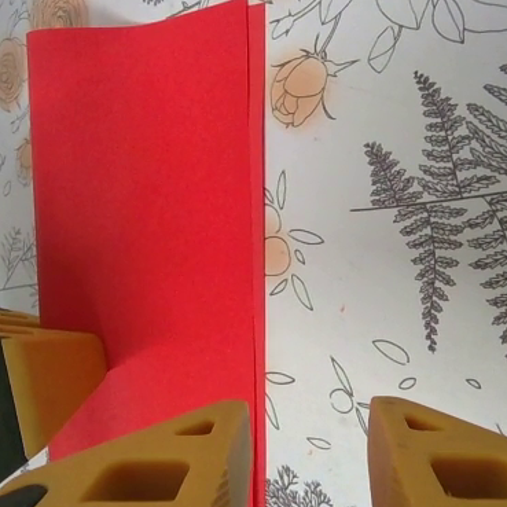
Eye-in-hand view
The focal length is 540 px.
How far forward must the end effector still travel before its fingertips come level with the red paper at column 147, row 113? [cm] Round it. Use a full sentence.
The axial distance from the jaws to the red paper at column 147, row 113 is 9 centimetres.

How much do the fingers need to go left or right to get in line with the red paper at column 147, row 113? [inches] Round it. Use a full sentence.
The side-to-side move that centers the gripper on the red paper at column 147, row 113 is 2 inches to the left.

